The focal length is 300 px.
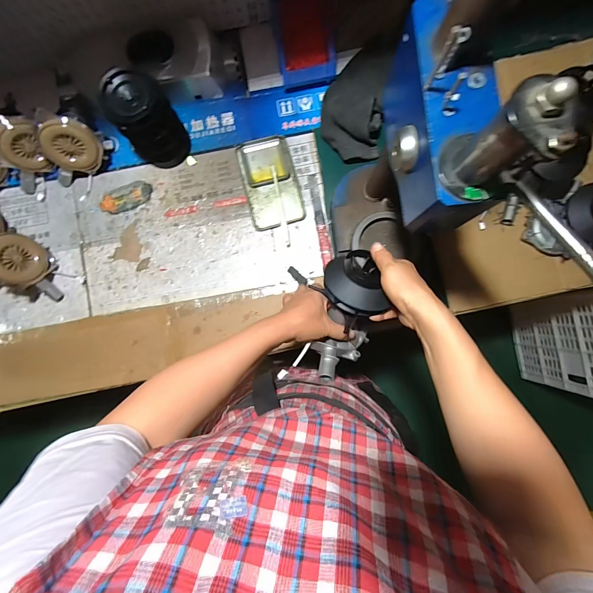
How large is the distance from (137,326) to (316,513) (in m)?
0.627

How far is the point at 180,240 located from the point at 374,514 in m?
0.643

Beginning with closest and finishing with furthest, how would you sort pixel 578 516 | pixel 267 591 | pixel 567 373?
1. pixel 267 591
2. pixel 578 516
3. pixel 567 373

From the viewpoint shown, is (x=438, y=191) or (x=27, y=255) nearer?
(x=438, y=191)

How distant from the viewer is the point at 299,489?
0.633 ft

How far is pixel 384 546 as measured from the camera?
169mm

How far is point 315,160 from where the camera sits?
2.221 ft

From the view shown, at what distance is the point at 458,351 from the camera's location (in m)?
0.334

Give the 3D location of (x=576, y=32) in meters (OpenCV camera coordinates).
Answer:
(0.594, -0.559, 0.644)

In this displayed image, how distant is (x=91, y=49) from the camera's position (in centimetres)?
66.3

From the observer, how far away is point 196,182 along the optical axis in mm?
691

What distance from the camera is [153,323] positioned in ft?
2.221

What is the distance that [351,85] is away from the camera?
65.4cm

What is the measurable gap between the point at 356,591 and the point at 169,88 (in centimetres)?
85.2

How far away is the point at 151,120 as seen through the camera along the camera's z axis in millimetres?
540

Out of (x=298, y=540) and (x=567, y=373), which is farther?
(x=567, y=373)

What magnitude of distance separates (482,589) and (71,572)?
20.9 cm

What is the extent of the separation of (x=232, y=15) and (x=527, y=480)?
0.938 meters

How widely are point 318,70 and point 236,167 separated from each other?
269 millimetres

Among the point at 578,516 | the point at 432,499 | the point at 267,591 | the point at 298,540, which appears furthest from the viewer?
the point at 578,516

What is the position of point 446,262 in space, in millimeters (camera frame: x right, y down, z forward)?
(320, -74, 650)

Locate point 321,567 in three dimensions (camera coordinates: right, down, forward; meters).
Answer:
(0.013, 0.138, 0.155)

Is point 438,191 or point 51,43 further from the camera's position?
point 51,43
